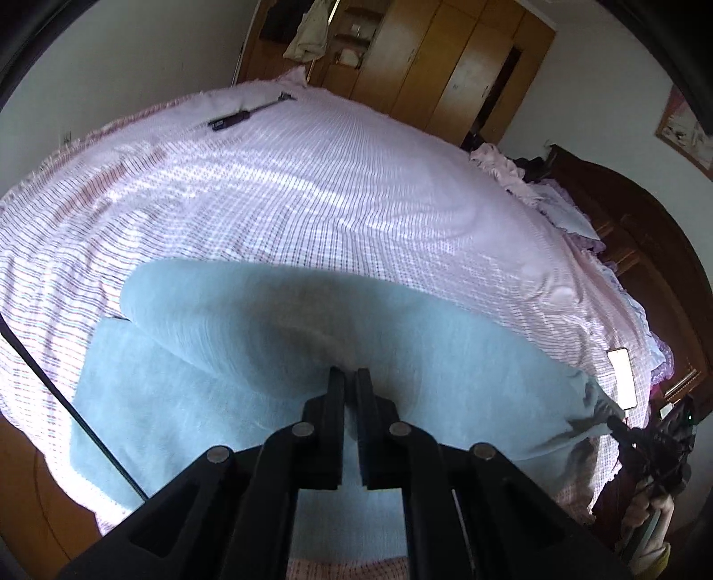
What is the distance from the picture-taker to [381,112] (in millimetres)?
2229

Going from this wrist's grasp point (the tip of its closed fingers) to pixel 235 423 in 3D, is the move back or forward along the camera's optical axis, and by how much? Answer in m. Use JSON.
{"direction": "forward", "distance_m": 0.039}

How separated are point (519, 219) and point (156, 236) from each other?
920mm

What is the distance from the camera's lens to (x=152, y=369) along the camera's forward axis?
16.7 cm

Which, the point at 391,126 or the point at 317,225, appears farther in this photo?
the point at 391,126

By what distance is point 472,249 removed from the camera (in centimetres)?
43.8

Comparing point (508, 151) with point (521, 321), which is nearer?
point (521, 321)

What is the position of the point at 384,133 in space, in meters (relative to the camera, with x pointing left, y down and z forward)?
(-0.141, -0.621, 0.850)

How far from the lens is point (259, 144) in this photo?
420 millimetres

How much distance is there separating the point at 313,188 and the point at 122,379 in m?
0.339

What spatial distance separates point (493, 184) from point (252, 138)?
1.047 m

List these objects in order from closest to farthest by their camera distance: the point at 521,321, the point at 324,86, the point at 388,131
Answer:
the point at 521,321, the point at 388,131, the point at 324,86

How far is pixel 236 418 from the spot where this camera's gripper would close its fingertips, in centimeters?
10.0

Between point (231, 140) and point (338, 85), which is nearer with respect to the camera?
point (231, 140)

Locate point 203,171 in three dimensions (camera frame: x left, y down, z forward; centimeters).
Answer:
(20.0, -18.6, 31.2)

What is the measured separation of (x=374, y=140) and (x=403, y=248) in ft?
1.780

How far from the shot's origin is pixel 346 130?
0.691 meters

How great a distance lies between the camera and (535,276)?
1.591ft

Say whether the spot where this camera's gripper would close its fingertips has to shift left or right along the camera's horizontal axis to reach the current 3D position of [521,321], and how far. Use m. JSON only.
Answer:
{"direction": "right", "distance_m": 0.272}

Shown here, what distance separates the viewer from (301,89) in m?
1.076

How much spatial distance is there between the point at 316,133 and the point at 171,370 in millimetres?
618

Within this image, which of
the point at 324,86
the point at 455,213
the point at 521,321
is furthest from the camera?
the point at 324,86

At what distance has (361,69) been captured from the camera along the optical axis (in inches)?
76.74

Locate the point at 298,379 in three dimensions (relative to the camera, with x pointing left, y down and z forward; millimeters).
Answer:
(27, 43, 150)

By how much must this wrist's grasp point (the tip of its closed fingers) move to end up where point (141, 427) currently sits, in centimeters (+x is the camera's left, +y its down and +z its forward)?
(14.8, 5.4, 1.2)

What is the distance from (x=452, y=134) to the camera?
2284mm

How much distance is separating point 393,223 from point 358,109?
3.621 ft
